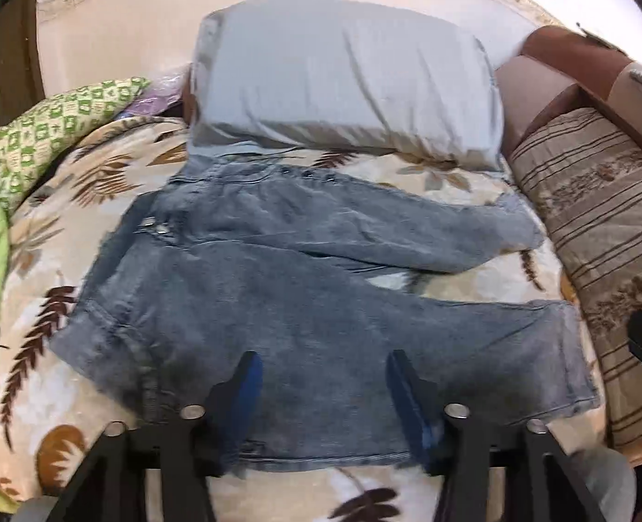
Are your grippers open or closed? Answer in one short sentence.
Both grippers are open.
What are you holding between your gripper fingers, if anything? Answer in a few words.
Nothing at the moment
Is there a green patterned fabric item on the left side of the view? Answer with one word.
Yes
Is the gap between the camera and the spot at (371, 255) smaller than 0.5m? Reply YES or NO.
YES
